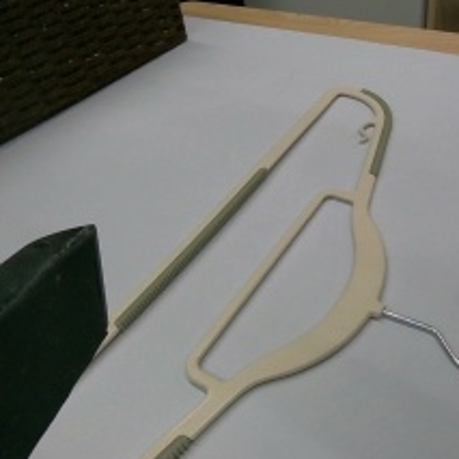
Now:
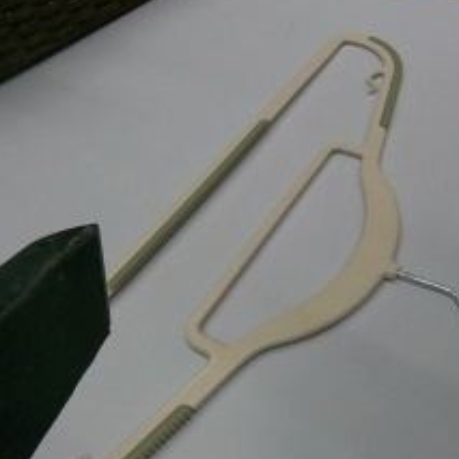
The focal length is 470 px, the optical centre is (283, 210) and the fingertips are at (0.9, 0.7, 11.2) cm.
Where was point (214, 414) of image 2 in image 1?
[211, 444]
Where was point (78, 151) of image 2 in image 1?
[90, 198]
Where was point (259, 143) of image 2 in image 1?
[258, 190]
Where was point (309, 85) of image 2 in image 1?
[305, 135]
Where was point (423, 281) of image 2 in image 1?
[407, 319]
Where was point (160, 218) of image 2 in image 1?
[164, 260]
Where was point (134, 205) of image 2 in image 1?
[141, 247]
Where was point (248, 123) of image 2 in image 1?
[248, 172]
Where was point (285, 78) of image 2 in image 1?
[283, 129]
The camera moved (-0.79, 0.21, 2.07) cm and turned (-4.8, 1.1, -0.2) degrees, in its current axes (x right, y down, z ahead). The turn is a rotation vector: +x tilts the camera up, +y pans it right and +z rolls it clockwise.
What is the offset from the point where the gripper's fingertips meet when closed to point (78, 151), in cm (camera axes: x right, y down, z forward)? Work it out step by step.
In image 1: (90, 198)
Lens distortion: small
Without the rotation = (90, 198) rotated by (4.8, -1.1, 0.2) degrees = (78, 157)
Parallax in y = 157 - 151 = 6 px, too small to triangulate
Depth by eye ≈ 32.5 cm
Right of the camera = (x - centre x) × depth / focal length = (78 - 283) × 32.5 / 470 = -14.2 cm
Down from the camera = (y - centre y) × depth / focal length = (151 - 210) × 32.5 / 470 = -4.1 cm
From the fingertips = (right, down, depth) - fingertips = (-14.2, -4.1, 32.5) - (0.9, 0.7, 11.2) = (-15.1, -4.8, 21.3) cm
If I closed now, would that point be between the fingertips? no
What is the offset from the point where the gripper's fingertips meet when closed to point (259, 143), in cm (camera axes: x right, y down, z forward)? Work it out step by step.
In image 1: (258, 190)
Lens distortion: small
Without the rotation = (258, 190) rotated by (4.8, -1.1, 0.2) degrees = (249, 150)
Parallax in x = 249 - 259 = -10 px
Pixels from centre = 249 - 283 = -34 px
Depth = (focal length × move right - pixels from centre × move ahead) / parallax = (470 × (-0.79) - (-34) × 2.07) / (-10) = (-371.3 - (-70.38)) / (-10) = -300.92 / (-10) = 30.1 cm
Right of the camera = (x - centre x) × depth / focal length = (259 - 283) × 30.1 / 470 = -1.5 cm
Down from the camera = (y - centre y) × depth / focal length = (143 - 210) × 30.1 / 470 = -4.3 cm
From the fingertips = (right, down, depth) - fingertips = (-1.5, -4.3, 30.1) - (0.9, 0.7, 11.2) = (-2.4, -5.0, 18.9) cm
If I closed now, would that point be between the fingertips? no
